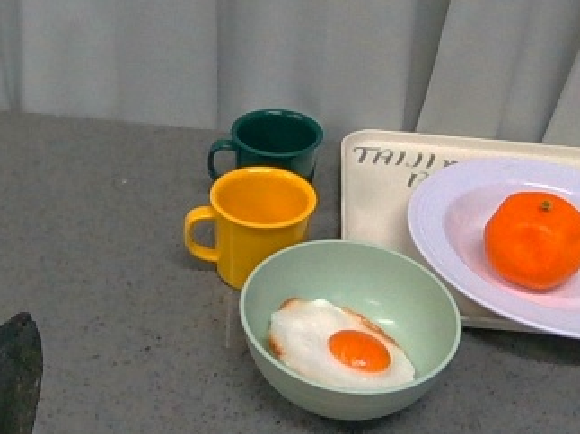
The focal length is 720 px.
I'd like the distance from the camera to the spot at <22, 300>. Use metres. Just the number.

0.516

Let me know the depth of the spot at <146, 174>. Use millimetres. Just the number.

670

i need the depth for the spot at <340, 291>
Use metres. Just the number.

0.499

